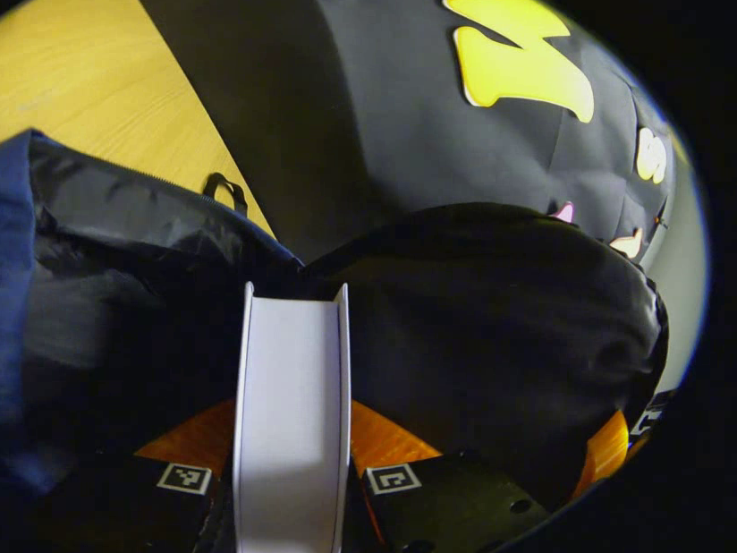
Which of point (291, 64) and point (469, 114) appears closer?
point (291, 64)

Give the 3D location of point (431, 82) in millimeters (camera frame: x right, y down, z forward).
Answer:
(105, -280, 289)

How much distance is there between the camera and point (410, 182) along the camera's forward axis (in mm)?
434

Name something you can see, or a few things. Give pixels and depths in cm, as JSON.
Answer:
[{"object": "white book", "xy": [292, 373], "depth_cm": 10.3}, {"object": "black cloth wall", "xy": [420, 131], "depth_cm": 35.5}]

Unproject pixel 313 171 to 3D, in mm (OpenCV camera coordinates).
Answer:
(-74, -177, 392)

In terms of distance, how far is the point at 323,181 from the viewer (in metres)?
0.411

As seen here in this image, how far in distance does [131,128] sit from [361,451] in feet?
0.968

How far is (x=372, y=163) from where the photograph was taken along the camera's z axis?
0.393m

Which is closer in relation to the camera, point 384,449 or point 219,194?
point 384,449

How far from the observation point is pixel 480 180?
0.439 meters

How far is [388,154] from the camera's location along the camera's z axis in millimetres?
384

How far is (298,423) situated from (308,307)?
0.181 ft

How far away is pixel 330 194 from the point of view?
0.434 metres

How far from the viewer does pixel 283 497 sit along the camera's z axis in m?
0.072

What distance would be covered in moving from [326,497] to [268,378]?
61 mm

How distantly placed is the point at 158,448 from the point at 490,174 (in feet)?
1.750

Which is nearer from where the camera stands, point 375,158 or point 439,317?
point 439,317

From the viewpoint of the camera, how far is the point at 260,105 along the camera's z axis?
289 mm
